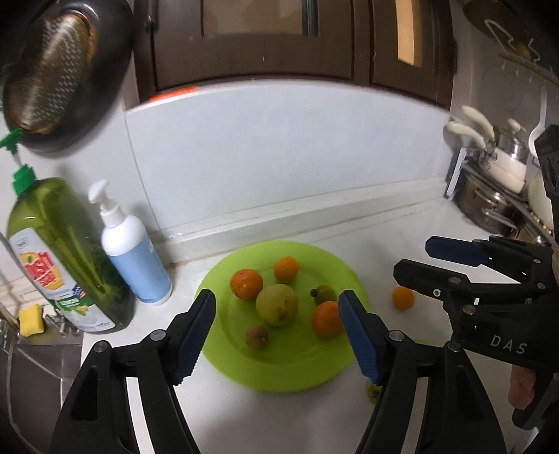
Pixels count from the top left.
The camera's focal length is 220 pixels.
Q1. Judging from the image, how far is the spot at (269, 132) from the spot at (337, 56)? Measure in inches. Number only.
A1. 8.3

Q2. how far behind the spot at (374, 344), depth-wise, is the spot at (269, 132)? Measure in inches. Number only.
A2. 8.1

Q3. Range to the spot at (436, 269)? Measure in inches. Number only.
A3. 4.1

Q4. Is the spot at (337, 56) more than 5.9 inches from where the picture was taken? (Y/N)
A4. Y

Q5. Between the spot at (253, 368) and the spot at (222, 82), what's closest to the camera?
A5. spot at (253, 368)

